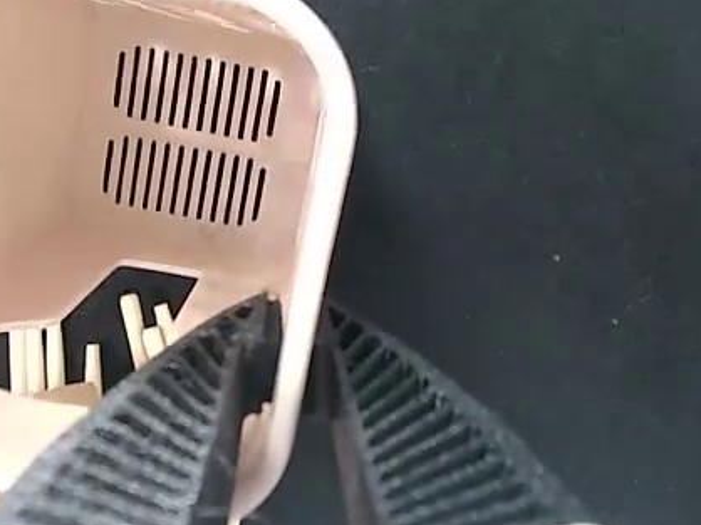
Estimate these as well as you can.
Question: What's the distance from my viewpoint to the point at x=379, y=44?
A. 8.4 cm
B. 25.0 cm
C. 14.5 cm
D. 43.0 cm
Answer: B

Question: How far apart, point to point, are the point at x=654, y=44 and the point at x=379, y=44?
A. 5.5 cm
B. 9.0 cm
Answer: B

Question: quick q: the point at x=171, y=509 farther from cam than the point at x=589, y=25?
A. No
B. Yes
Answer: A

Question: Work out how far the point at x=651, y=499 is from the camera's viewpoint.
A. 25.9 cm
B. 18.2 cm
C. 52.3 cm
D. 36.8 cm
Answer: A

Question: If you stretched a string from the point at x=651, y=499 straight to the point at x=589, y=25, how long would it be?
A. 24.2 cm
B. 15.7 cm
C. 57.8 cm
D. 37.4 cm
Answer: B

